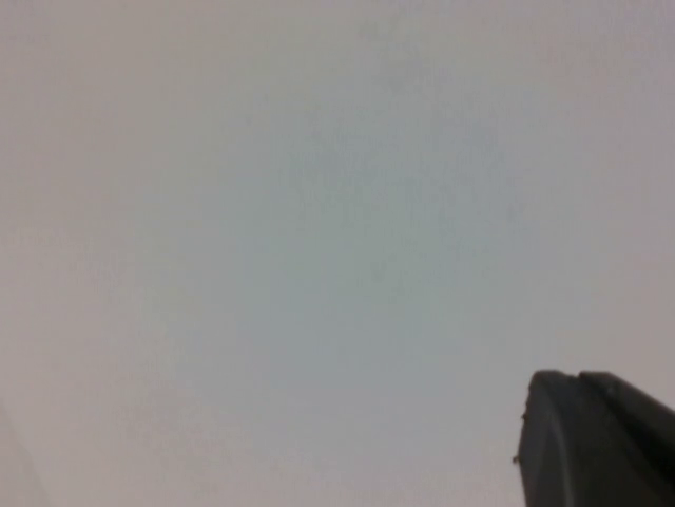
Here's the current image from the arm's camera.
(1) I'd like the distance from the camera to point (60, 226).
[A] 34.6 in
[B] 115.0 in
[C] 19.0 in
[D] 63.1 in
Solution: [C]
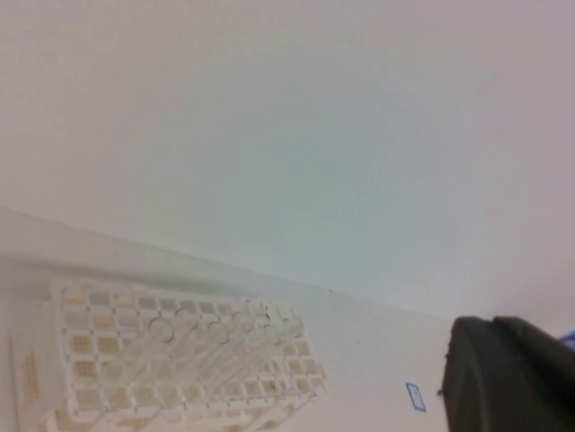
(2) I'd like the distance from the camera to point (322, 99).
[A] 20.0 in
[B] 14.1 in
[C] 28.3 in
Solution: [B]
